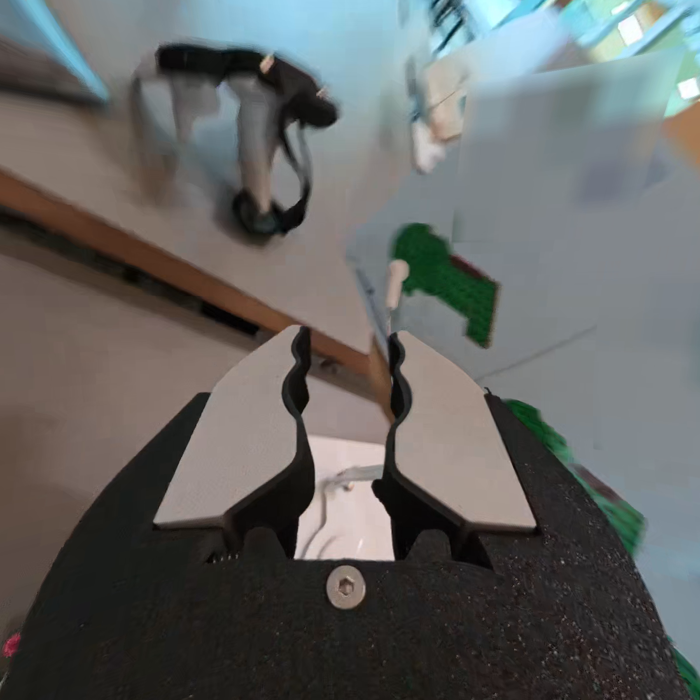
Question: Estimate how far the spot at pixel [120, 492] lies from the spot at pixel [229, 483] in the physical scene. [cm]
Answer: 2.1cm

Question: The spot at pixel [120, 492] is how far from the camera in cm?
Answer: 6.6cm

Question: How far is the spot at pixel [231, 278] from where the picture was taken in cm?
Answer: 26.9cm

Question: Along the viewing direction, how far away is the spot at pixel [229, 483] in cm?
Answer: 6.7cm

